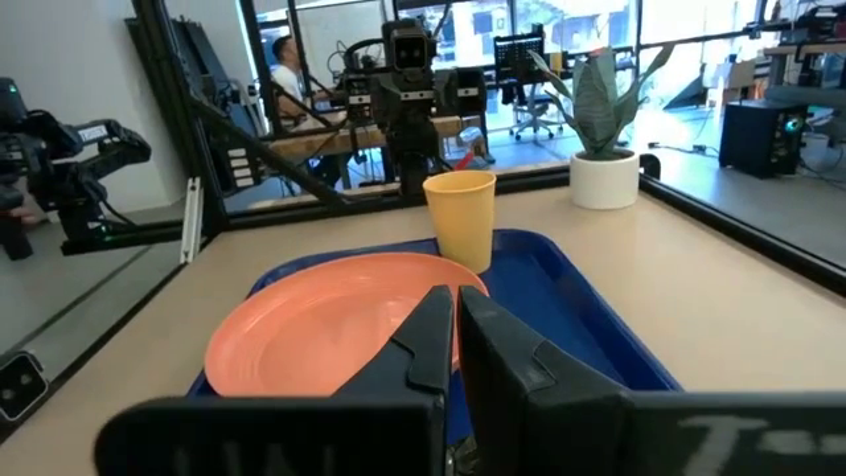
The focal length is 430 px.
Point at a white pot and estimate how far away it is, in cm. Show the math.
Position in the image: (603, 179)
Edge pixels: (570, 179), (637, 179)
Apparent span = 637 − 570 = 67 px
Actual span ≈ 9.7 cm
Distance = focal length × actual span / apparent span = 430 × 9.7 / 67 = 62.3 cm
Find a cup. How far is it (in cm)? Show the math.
Position in the image: (456, 217)
Edge pixels: (434, 222), (492, 222)
Apparent span = 492 − 434 = 58 px
Actual span ≈ 6.4 cm
Distance = focal length × actual span / apparent span = 430 × 6.4 / 58 = 47.4 cm
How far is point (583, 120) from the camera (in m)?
0.645
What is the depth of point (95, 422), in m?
0.348
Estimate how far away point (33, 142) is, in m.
0.648
